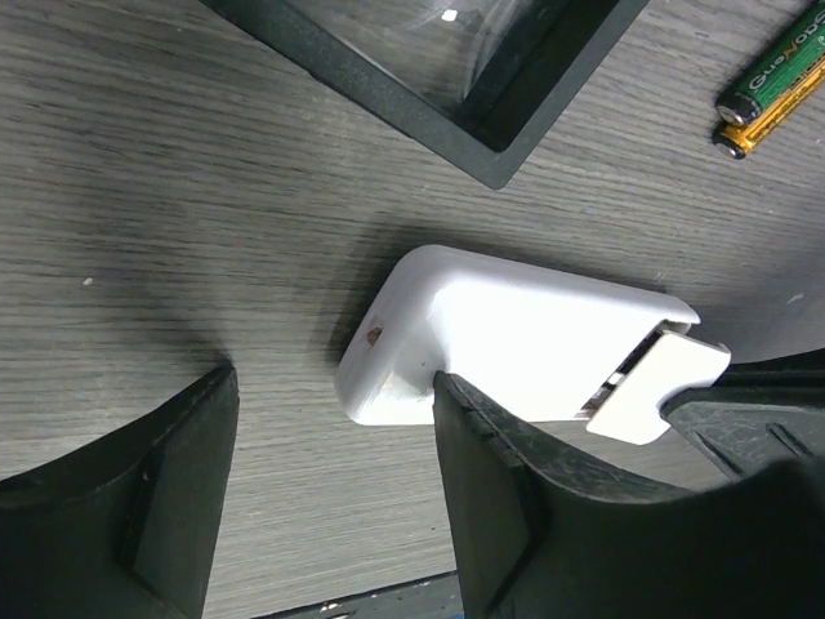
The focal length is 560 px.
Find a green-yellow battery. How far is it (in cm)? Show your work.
Position in the image: (750, 96)
Endpoints: (778, 39), (807, 68)
Size in pixels = √((807 - 778)² + (68 - 39)²) = 41 px
True size ≈ 1.1 cm
Depth = focal length · true size / size in pixels = 560 · 1.1 / 41 = 15.0 cm
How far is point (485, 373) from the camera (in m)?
0.164
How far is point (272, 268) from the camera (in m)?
0.133
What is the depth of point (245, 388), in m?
0.155
